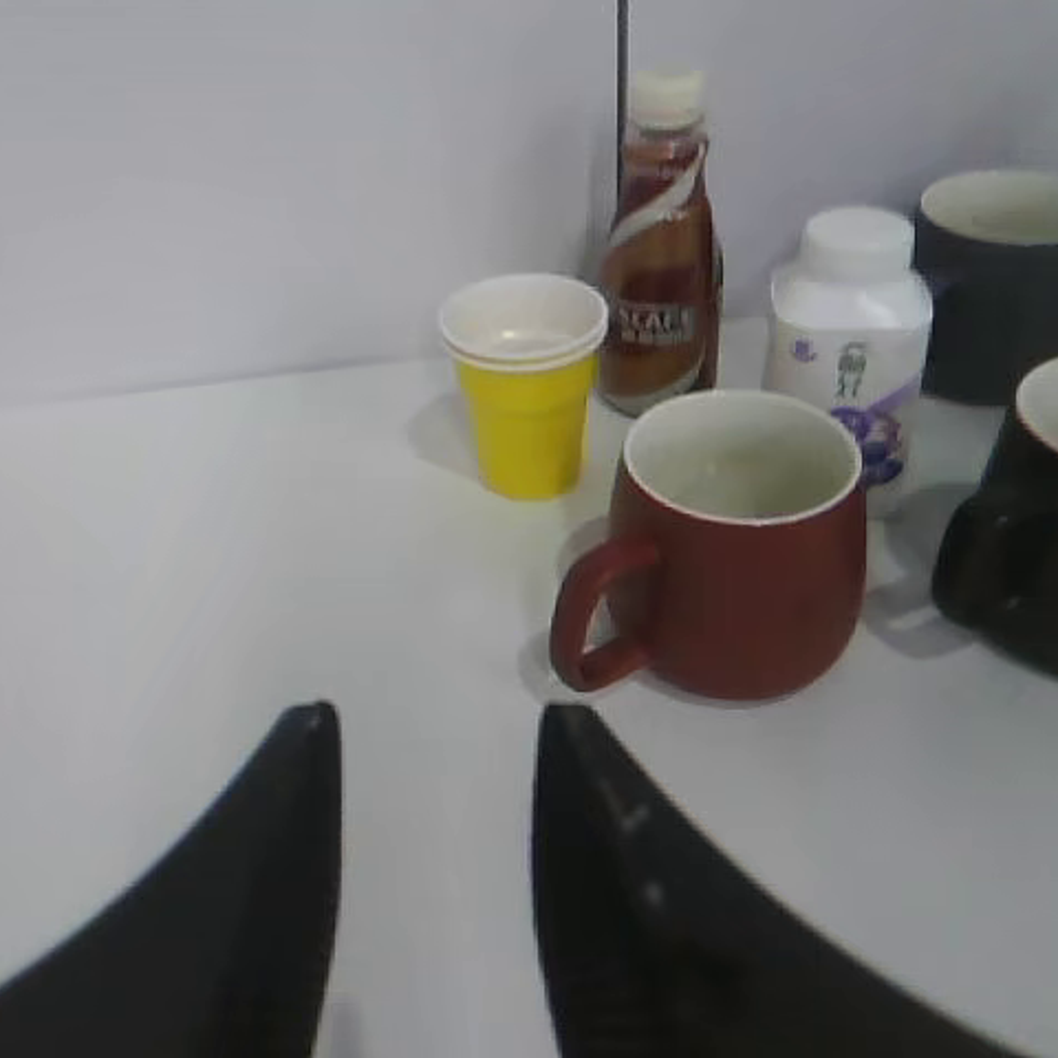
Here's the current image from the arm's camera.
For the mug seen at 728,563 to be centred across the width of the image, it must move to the left.
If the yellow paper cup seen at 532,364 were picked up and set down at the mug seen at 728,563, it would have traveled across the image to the right.
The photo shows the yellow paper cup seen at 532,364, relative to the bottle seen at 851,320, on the left.
